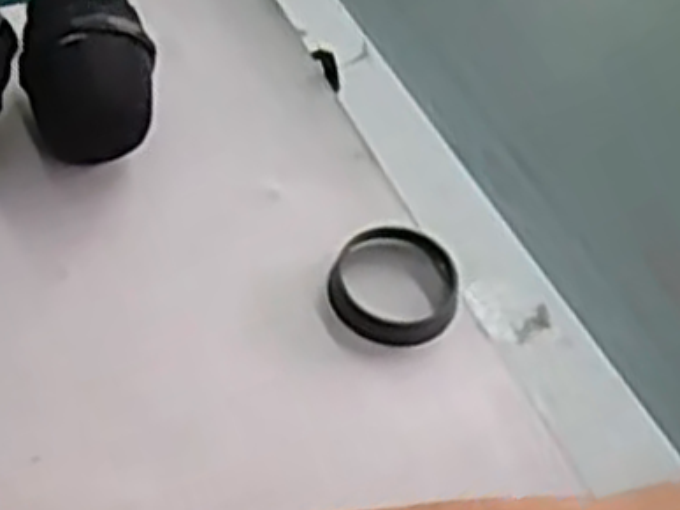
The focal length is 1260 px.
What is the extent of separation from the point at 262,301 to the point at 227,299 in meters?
0.012

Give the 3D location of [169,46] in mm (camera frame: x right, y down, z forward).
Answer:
(-67, -82, 497)

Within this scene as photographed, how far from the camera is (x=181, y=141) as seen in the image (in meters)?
0.469

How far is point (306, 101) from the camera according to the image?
491 millimetres

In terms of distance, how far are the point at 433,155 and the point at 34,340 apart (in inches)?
6.90

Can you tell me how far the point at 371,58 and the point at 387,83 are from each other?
0.047ft

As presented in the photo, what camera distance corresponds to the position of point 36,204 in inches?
17.52

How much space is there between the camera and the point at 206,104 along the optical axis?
0.484 meters

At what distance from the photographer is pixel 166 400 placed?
40.3 centimetres

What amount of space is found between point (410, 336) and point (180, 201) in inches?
3.74

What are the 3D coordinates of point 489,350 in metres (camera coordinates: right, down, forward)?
(0.050, 0.033, 0.444)

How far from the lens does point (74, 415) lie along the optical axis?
1.286 ft

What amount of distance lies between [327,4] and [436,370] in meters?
0.178

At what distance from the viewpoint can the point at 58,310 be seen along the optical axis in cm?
41.4

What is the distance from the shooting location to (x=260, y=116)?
48.3 cm

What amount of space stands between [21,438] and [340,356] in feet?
0.365

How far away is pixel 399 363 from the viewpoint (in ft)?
1.418

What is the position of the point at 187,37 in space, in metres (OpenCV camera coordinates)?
(-0.061, -0.087, 0.507)
